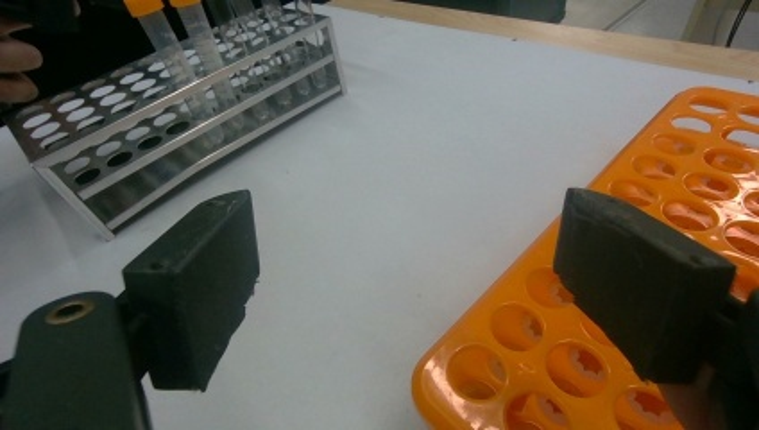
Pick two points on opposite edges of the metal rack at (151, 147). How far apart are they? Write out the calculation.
Actual size ≈ 23.9 cm
Opposite edges: (49, 181), (337, 54)
Apparent size = √((337 − 49)² + (181 − 54)²) = 315 px
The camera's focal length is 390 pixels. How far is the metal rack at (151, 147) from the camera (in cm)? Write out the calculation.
Distance from the camera = focal length × actual size ÷ apparent size = 390 × 23.9 ÷ 315 = 29.6 cm
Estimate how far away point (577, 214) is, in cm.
8.5
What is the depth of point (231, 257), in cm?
8.3
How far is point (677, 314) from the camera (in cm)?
6.3
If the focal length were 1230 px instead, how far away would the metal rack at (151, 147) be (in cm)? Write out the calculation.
Distance from the camera = focal length × actual size ÷ apparent size = 1230 × 23.9 ÷ 315 = 93.3 cm
